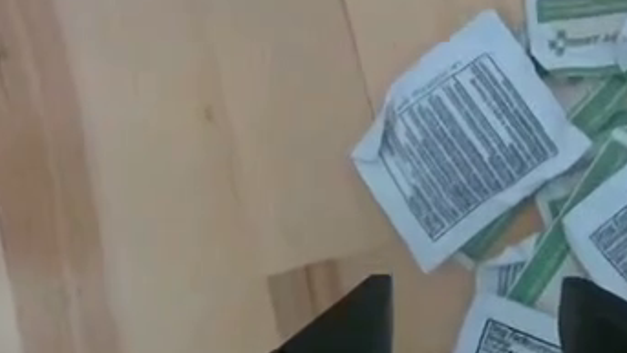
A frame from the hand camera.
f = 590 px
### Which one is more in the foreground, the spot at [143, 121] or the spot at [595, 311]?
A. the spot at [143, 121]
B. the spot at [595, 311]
B. the spot at [595, 311]

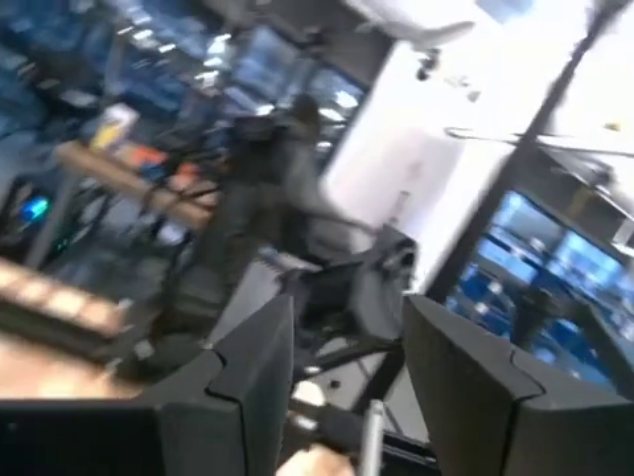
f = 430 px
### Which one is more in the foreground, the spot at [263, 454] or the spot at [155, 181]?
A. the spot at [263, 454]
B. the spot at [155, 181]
A. the spot at [263, 454]

